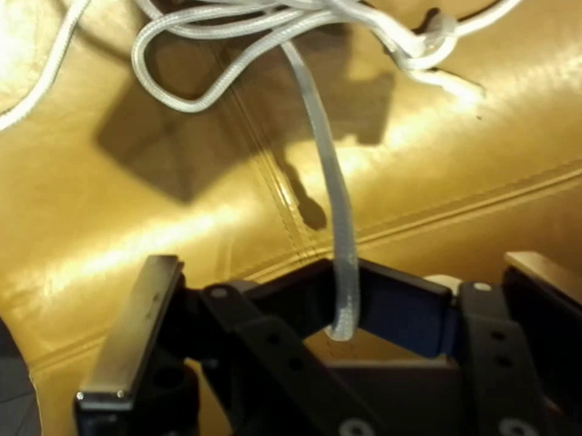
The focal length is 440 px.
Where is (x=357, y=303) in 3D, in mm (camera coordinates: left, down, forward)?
(-21, 27, 143)

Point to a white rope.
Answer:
(329, 155)

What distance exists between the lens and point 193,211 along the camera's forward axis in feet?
0.923

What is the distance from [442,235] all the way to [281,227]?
100mm

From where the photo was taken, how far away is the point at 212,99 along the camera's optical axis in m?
0.242

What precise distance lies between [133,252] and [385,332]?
19.7 centimetres

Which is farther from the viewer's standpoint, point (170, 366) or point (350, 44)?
point (350, 44)

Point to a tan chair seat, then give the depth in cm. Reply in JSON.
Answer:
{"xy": [16, 200], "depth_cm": 25.5}

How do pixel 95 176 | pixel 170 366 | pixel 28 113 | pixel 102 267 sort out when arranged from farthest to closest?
pixel 102 267 > pixel 95 176 > pixel 28 113 > pixel 170 366

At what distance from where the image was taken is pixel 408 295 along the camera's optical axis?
0.135m

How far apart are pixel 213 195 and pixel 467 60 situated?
6.42 inches

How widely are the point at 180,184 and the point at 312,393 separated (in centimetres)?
21.4

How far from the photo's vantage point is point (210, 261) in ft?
0.975

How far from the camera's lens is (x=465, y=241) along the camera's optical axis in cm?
27.9

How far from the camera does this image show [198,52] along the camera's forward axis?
0.760ft

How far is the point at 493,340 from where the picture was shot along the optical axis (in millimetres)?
95

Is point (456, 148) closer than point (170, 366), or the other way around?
point (170, 366)

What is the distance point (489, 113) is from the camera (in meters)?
0.266

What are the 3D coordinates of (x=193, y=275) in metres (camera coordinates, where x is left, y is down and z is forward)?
(0.067, 0.040, 0.300)

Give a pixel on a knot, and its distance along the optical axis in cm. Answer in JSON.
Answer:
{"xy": [426, 59], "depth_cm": 24.0}
